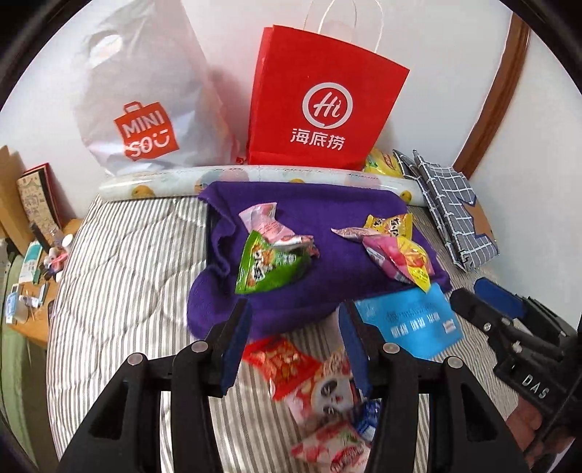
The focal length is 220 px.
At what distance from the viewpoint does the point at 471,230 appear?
424mm

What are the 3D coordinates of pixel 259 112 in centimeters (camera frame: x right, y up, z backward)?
(-5.6, 21.0, -29.9)

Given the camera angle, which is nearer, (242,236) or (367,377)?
(367,377)

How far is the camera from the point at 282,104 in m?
0.29

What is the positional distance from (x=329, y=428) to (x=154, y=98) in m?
0.42

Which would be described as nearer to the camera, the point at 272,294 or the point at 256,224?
the point at 272,294

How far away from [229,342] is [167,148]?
0.31m

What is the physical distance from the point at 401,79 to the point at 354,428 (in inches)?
18.81

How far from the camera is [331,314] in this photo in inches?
8.89

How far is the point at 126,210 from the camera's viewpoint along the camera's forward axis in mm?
276

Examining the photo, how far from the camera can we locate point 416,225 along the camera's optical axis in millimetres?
425

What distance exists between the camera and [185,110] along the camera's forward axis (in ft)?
0.76

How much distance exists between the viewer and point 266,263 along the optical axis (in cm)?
22.9

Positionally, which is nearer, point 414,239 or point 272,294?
point 272,294

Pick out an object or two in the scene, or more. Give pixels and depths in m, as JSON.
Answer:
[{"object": "purple towel", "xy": [320, 233], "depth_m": 0.330}, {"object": "red paper bag", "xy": [324, 109], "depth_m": 0.311}, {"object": "translucent plastic bag", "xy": [146, 102], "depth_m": 0.196}]

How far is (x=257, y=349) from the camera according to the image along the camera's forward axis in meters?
0.20

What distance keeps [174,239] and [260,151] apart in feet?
0.68

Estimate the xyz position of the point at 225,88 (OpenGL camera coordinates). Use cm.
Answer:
(-13.5, 30.6, -33.6)
